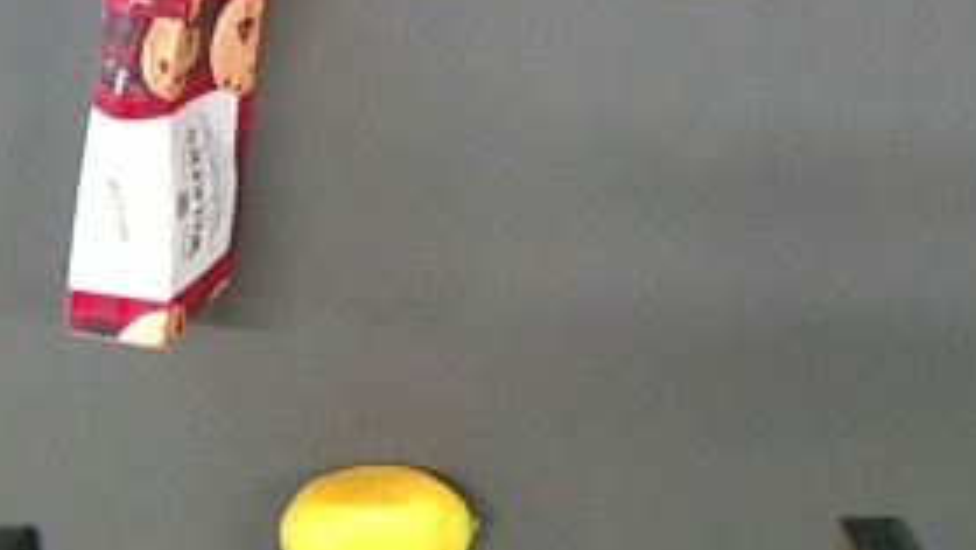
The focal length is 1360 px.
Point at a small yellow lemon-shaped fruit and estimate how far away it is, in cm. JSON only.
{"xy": [369, 530], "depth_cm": 57.2}
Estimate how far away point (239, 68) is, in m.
0.55
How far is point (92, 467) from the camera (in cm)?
60.3
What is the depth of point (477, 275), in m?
0.59
